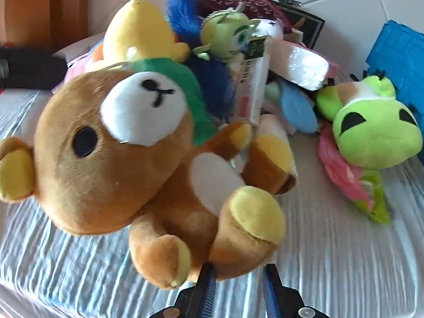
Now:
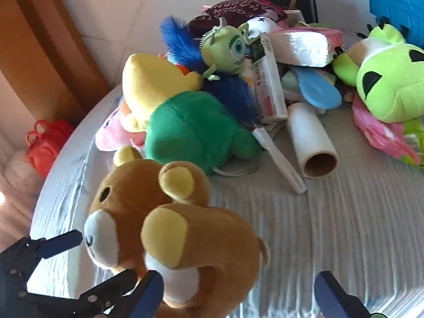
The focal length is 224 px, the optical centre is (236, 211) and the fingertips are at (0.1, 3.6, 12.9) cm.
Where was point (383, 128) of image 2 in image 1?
[345, 167]
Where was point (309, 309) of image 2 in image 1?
out of view
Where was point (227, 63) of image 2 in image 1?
[222, 48]
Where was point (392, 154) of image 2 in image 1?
[346, 194]
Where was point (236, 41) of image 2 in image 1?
[242, 30]
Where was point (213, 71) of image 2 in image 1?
[205, 49]
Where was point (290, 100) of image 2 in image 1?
[264, 110]
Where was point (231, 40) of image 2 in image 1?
[239, 27]
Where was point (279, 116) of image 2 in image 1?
[251, 120]
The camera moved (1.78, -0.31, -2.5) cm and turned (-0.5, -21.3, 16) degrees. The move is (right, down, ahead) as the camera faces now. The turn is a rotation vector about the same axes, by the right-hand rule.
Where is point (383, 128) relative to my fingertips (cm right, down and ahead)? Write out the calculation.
Match in image 1: (345, 167)
Lens distortion: too large to triangulate
Depth ≈ 20.9 cm
Right of the camera ≈ 17.4 cm
Down from the camera ≈ -9.9 cm
Offset = (right, down, depth) − fingertips = (17.4, -9.9, 20.9) − (0.1, 3.6, 12.9) = (17.3, -13.5, 8.0) cm
Would closing now pinch that exact spot? no
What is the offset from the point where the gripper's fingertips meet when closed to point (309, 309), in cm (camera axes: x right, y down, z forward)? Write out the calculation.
Match in image 1: out of view, so can't triangulate
Depth ≈ 15.4 cm
Right of the camera ≈ 5.6 cm
Down from the camera ≈ 7.6 cm
Offset = (right, down, depth) − fingertips = (5.6, 7.6, 15.4) − (0.1, 3.6, 12.9) = (5.5, 4.0, 2.5) cm
Would closing now pinch that exact spot? no
